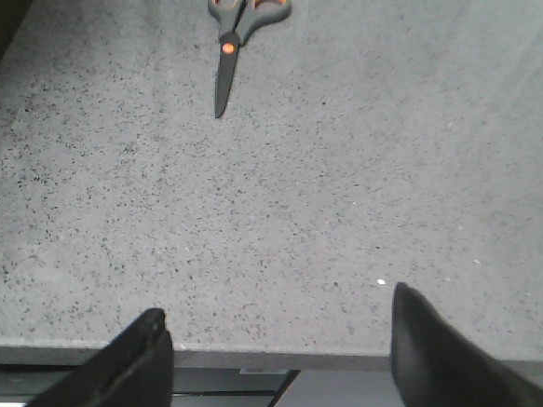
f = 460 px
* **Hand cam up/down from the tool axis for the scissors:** up
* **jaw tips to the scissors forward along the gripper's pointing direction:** 373 mm
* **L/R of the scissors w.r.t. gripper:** left
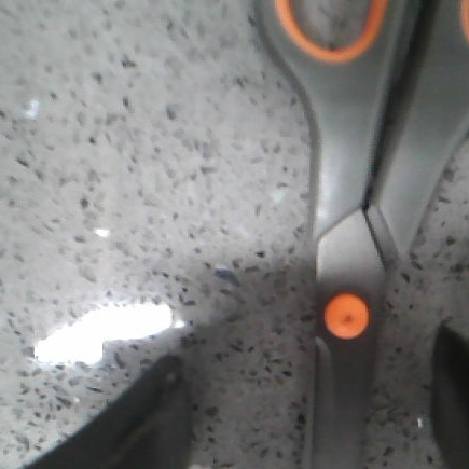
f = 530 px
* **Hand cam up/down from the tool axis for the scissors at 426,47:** up
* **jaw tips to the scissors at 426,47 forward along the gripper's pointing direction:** 20 mm
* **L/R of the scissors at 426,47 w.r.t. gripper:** right
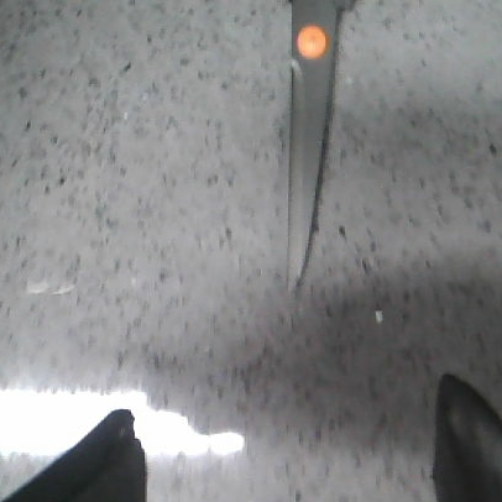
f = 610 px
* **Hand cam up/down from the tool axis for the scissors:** up
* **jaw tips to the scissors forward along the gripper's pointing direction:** 112 mm
